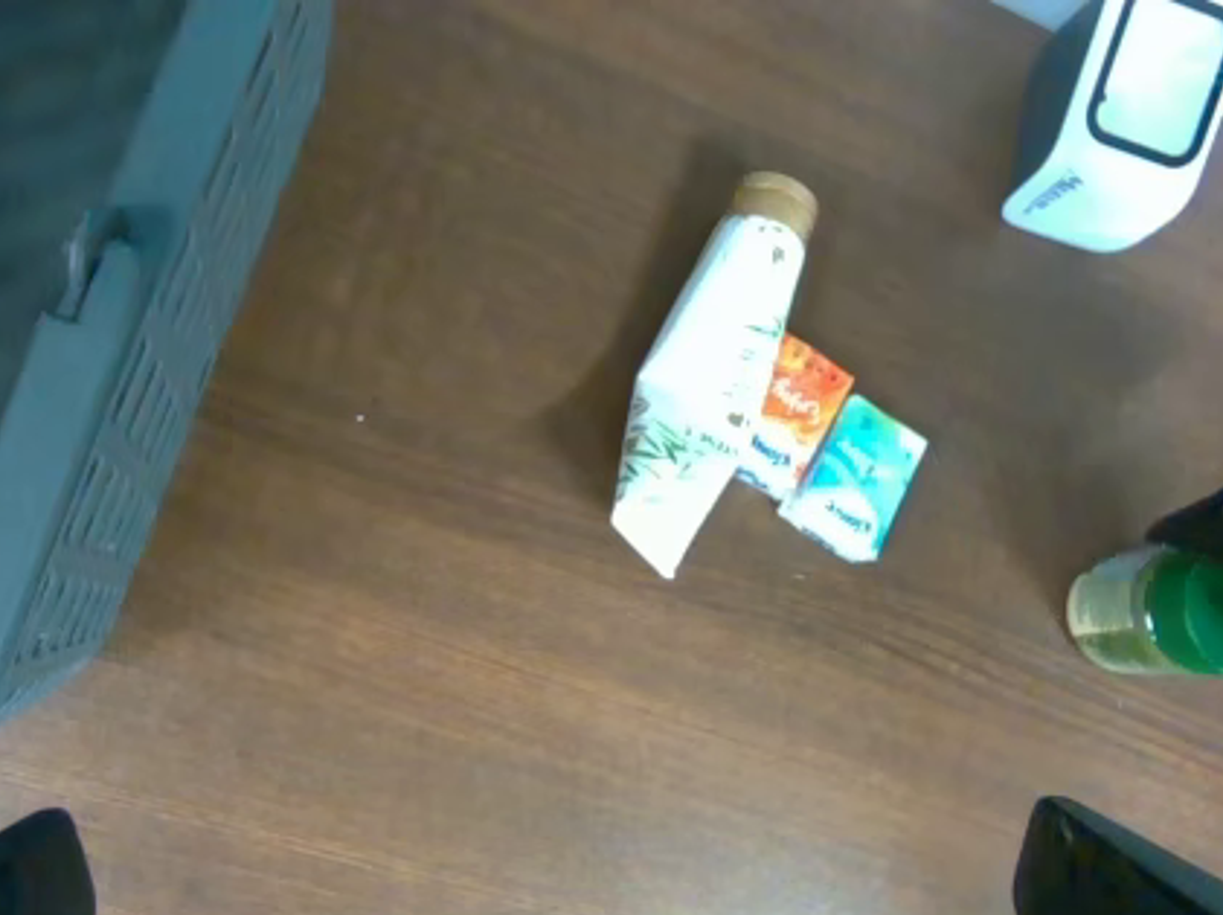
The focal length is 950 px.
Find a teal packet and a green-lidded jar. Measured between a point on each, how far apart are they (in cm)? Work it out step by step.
Teal packet: at (843, 503), depth ~ 48.8 cm
Green-lidded jar: at (1175, 611), depth ~ 45.0 cm
Gap across the image ~ 15.8 cm
Depth gap = 48.8 - 45.0 = 3.8 cm
Total distance = sqrt(gap across the image**2 + depth gap**2) = sqrt(15.8**2 + 3.8**2) = 16.3 cm
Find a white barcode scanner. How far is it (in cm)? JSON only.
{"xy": [1122, 106], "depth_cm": 51.2}
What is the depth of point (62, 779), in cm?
42.0
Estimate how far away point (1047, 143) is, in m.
0.531
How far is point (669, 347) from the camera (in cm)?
48.2
